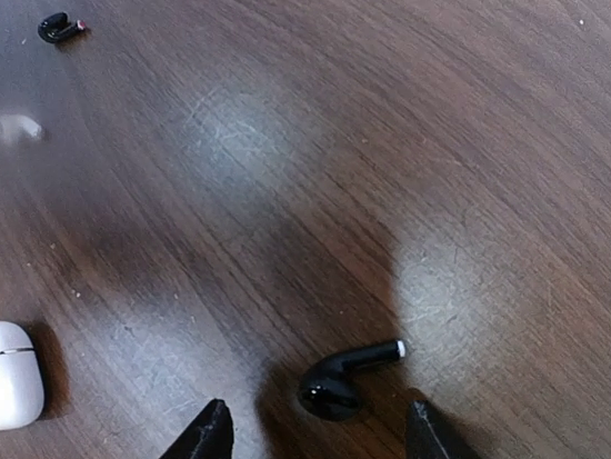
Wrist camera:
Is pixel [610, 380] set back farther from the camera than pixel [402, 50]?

No.

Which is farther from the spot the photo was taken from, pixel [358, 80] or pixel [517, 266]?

Pixel [358, 80].

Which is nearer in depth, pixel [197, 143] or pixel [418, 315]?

Pixel [418, 315].

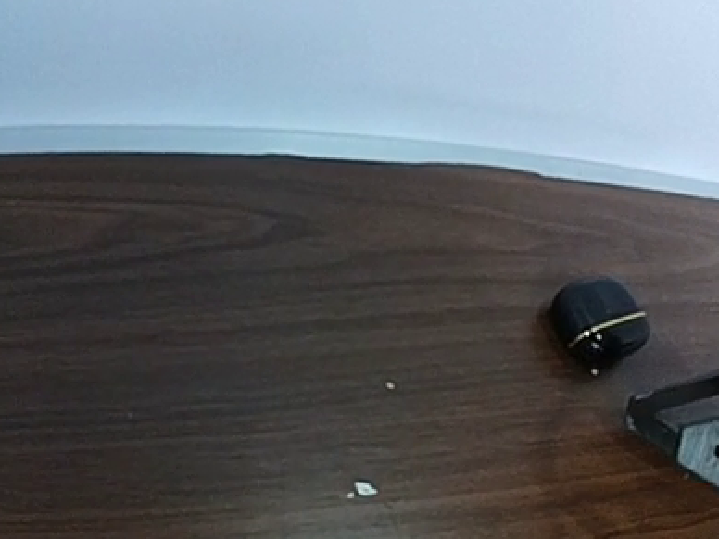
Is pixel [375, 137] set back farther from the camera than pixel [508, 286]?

Yes.

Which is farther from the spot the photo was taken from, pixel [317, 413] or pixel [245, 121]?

Pixel [245, 121].

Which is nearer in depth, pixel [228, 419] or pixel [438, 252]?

Pixel [228, 419].

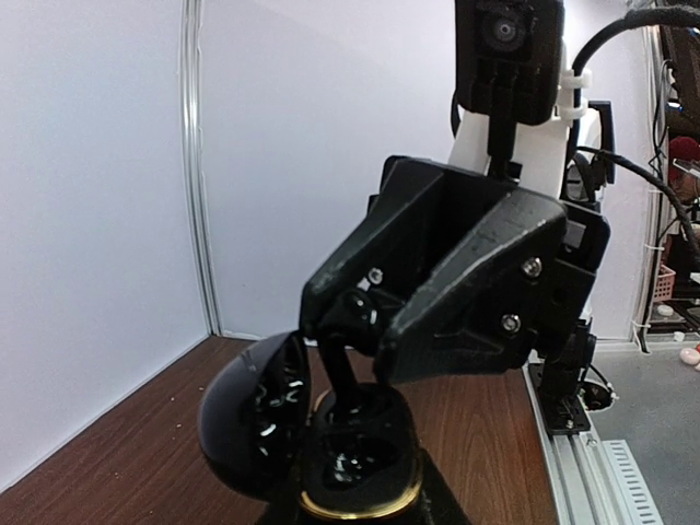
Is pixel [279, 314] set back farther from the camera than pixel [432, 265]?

Yes.

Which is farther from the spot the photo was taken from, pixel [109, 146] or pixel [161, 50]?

Pixel [161, 50].

